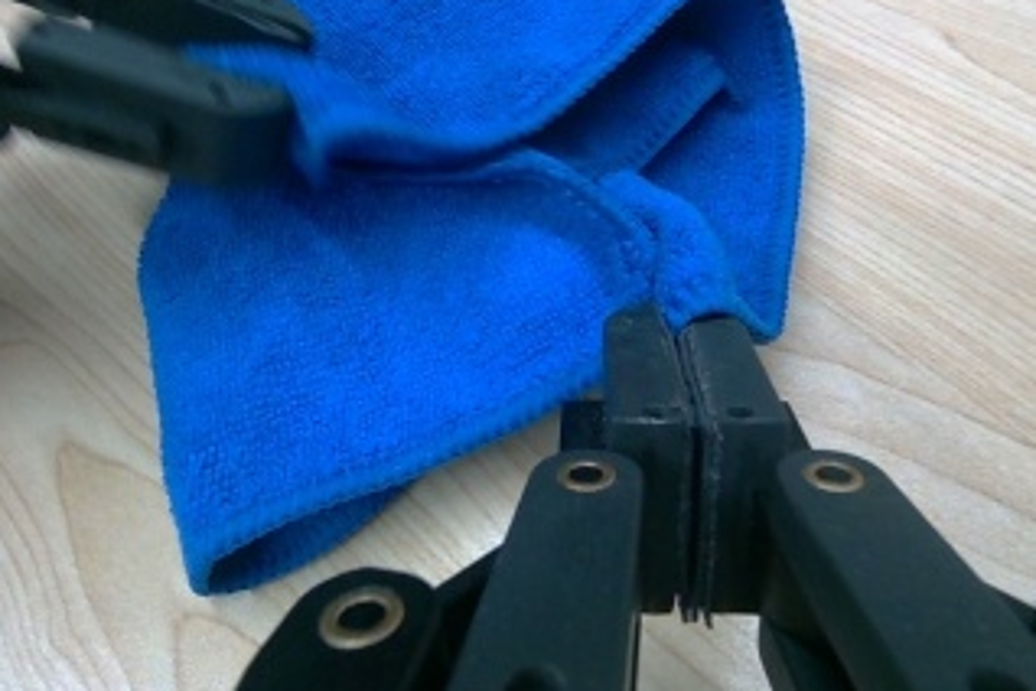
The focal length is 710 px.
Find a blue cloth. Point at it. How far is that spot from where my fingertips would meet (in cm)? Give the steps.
Where the fingertips would meet: at (660, 356), depth: about 11.2 cm
Blue cloth: at (542, 180), depth: about 13.1 cm
Forward = object depth - fingertip depth = 13.1 - 11.2 = 1.9 cm
Right of the fingertips: about -2.0 cm
Down from the fingertips: about -3.1 cm
Distance = sqrt(forward^2 + right^2 + down^2) = sqrt(1.9^2 + (-2.0)^2 + (-3.1)^2) = 4.1 cm
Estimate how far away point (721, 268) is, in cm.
11.7
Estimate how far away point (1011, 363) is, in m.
0.142
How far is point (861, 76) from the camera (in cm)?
19.1
